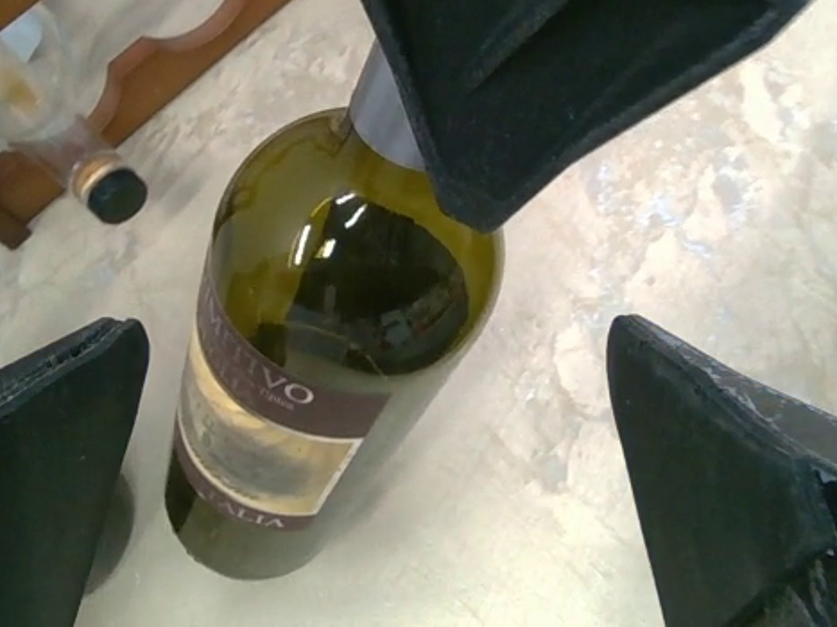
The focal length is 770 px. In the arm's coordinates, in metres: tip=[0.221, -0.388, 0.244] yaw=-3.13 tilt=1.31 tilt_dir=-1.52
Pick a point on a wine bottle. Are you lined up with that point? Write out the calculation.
Wine bottle: pixel (346, 296)
Spot straight below the gripper: (390, 367)
Error right in the image: about -0.007 m
Error up in the image: about 0.012 m
Image right, in the arm's axes = (cos(yaw), sin(yaw)) = (cos(-3.13), sin(-3.13)) = (-1.000, -0.012)
Image up, in the arm's axes = (-sin(yaw), cos(yaw)) = (0.012, -1.000)
Move = error right * image right + error up * image up = -0.007 * (-1.000, -0.012) + 0.012 * (0.012, -1.000) = (0.007, -0.012) m
New position = tip + move = (0.221, -0.388) + (0.007, -0.012) = (0.228, -0.400) m
Distance to move = sqrt(0.007^2 + (-0.012)^2) = 0.014 m
Lined up (within 0.02 m)? 0.014 < 0.02, so yes
